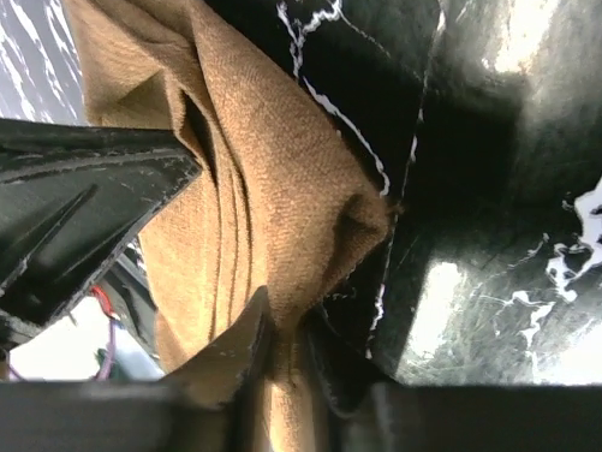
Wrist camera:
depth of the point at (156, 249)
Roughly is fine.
around 25 cm
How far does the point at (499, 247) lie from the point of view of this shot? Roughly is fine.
around 11 cm
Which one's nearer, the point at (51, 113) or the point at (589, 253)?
the point at (589, 253)
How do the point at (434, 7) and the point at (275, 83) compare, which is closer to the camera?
the point at (434, 7)
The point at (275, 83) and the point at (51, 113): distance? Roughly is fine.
around 28 cm
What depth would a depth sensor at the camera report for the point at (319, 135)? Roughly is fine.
around 11 cm
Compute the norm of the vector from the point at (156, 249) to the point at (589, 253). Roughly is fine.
around 20 cm
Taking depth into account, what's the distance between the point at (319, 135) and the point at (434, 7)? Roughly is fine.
around 4 cm
